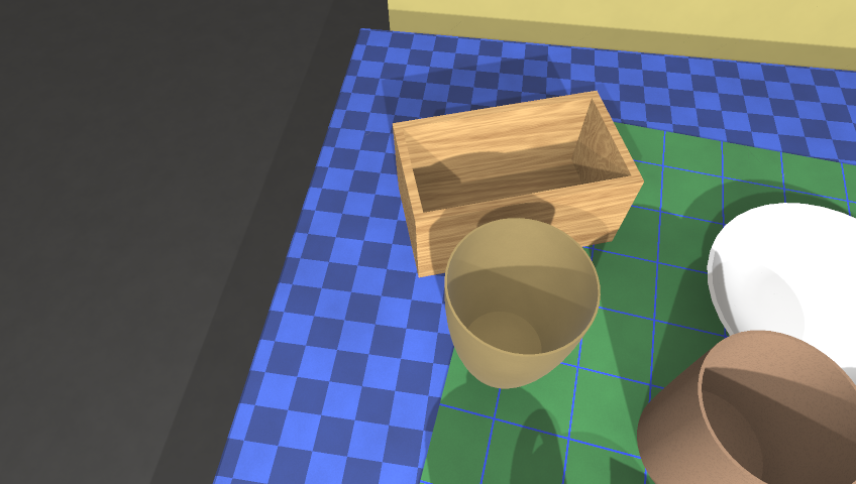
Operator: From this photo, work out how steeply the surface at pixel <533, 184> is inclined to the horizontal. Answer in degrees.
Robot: Approximately 0 degrees.
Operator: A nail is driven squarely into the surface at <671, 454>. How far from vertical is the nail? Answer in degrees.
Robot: Approximately 89 degrees.
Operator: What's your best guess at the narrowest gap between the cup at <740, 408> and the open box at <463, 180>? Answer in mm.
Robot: Approximately 107mm.
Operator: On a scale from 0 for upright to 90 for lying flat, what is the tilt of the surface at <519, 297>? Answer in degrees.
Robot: Approximately 12 degrees.
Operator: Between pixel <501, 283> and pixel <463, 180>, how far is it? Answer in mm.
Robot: Approximately 104mm.
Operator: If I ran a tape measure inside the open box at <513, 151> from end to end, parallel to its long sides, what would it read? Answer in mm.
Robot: Approximately 130mm.
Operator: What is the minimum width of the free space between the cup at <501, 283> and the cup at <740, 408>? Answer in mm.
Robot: Approximately 51mm.
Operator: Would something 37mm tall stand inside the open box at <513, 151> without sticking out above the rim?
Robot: Yes.
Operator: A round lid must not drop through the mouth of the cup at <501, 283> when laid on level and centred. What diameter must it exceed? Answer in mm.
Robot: Approximately 74mm.
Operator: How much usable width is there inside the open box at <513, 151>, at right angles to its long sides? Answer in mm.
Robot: Approximately 68mm.
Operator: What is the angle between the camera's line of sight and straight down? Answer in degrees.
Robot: Approximately 31 degrees.
